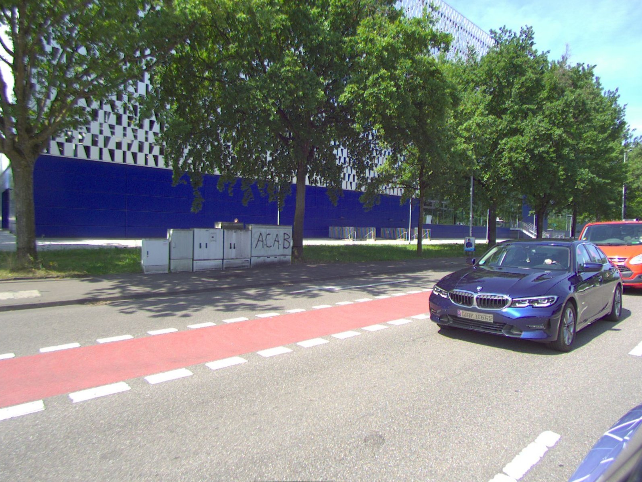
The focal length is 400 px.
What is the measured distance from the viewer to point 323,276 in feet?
45.1

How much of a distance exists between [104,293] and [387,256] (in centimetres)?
1527

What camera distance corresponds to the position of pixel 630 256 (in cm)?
1056

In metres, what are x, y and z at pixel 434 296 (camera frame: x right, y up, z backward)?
(1.72, -0.81, -6.20)

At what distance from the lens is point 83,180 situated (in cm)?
2385

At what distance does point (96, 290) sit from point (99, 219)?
57.2ft

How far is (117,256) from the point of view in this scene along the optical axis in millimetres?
15759

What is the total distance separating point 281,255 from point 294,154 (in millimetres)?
3982

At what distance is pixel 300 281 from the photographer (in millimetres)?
12916

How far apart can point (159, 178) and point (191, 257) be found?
1590 cm

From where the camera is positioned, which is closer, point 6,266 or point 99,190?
point 6,266

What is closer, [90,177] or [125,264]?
[125,264]

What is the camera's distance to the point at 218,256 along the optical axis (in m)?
14.2

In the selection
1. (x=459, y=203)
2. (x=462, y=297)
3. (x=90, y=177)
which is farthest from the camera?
(x=459, y=203)

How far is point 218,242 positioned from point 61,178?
15235mm

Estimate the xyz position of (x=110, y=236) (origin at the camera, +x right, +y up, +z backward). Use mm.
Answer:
(-13637, 279, -25048)

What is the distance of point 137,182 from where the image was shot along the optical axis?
26.1 meters

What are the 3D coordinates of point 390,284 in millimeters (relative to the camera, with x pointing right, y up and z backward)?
(2097, -1264, -12350)

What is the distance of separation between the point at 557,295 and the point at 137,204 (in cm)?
2610

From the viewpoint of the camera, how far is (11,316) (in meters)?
6.98

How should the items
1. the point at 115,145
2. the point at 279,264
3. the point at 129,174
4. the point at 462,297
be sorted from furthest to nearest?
1. the point at 115,145
2. the point at 129,174
3. the point at 279,264
4. the point at 462,297

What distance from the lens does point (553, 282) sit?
17.7 ft
